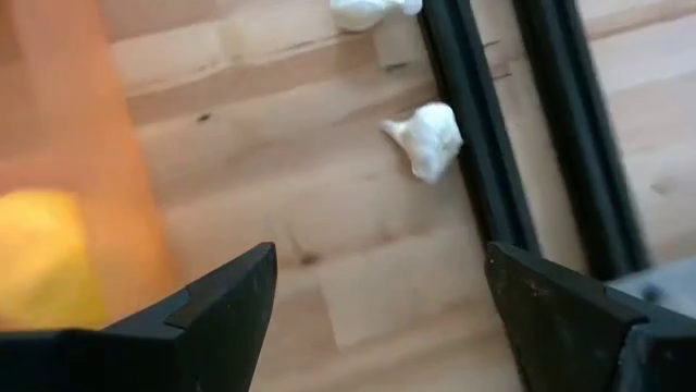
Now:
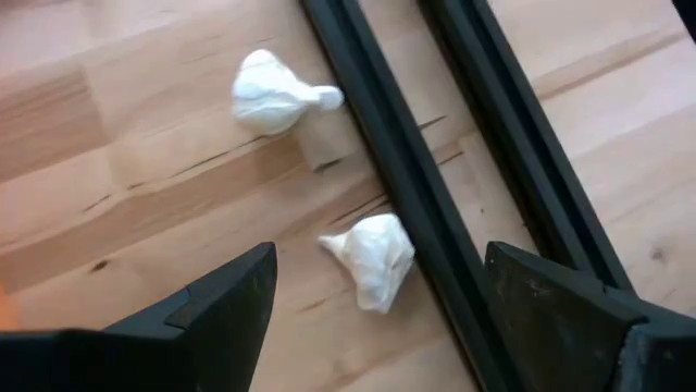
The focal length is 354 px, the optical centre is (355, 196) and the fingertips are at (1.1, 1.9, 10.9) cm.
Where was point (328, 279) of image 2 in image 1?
[385, 157]
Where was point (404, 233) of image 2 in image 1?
[456, 125]
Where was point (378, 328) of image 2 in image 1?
[419, 204]
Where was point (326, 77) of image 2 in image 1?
out of view
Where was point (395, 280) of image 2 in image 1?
[443, 159]
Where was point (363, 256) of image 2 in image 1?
[422, 131]
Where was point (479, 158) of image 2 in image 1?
[524, 81]
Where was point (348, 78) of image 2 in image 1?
out of view
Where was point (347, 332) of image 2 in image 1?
[394, 202]
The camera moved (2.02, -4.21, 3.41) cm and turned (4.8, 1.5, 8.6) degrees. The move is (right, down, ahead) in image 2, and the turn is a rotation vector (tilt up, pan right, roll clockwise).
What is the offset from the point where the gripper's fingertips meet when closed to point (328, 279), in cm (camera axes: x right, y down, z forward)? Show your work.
In image 1: (385, 157)
Lens distortion: small
Without the rotation = (385, 157) rotated by (-4.8, -1.5, -8.6) degrees = (372, 183)
Disparity in y = 183 - 279 = -96 px
Pixels from centre = 183 - 196 = -13 px
Depth = (focal length · move down - pixels from centre · move ahead) / disparity = (354 · (-4.21) - (-13) · 3.41) / (-96) = (-1490.34 - (-44.33)) / (-96) = -1446.01 / (-96) = 15.1 cm
Right of the camera = (x - centre x) · depth / focal length = (328 - 355) · 15.1 / 354 = -1.2 cm
Down from the camera = (y - centre y) · depth / focal length = (279 - 196) · 15.1 / 354 = 3.5 cm
Offset = (right, down, depth) - fingertips = (-1.2, 3.5, 15.1) - (1.1, 1.9, 10.9) = (-2.3, 1.6, 4.2) cm
If I closed now, would that point be between the fingertips? no
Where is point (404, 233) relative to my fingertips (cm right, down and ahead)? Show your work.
In image 1: (456, 125)
Lens distortion: small
Without the rotation = (456, 125) rotated by (-4.8, -1.5, -8.6) degrees = (435, 142)
Disparity in y = 142 - 233 = -91 px
Pixels from centre = 142 - 196 = -54 px
Depth = (focal length · move down - pixels from centre · move ahead) / disparity = (354 · (-4.21) - (-54) · 3.41) / (-91) = (-1490.34 - (-184.14)) / (-91) = -1306.2 / (-91) = 14.4 cm
Right of the camera = (x - centre x) · depth / focal length = (404 - 355) · 14.4 / 354 = 2.0 cm
Down from the camera = (y - centre y) · depth / focal length = (233 - 196) · 14.4 / 354 = 1.5 cm
Offset = (right, down, depth) - fingertips = (2.0, 1.5, 14.4) - (1.1, 1.9, 10.9) = (0.9, -0.4, 3.5) cm
If I closed now, would that point be between the fingertips? no
